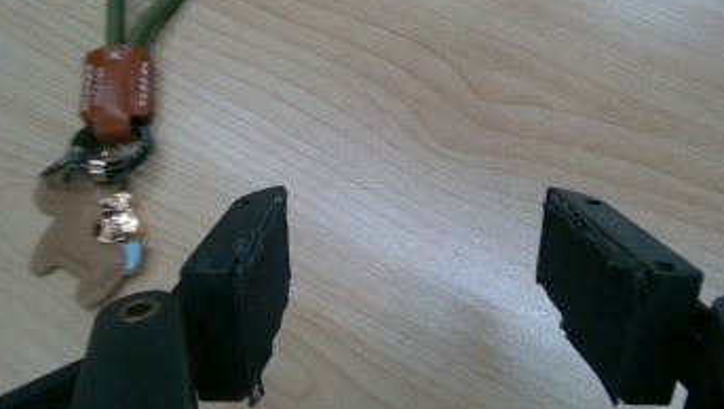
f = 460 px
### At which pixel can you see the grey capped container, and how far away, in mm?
not in view

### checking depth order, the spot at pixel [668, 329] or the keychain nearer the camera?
the spot at pixel [668, 329]

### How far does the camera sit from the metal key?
metal key not found

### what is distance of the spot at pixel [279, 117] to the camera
~179 mm

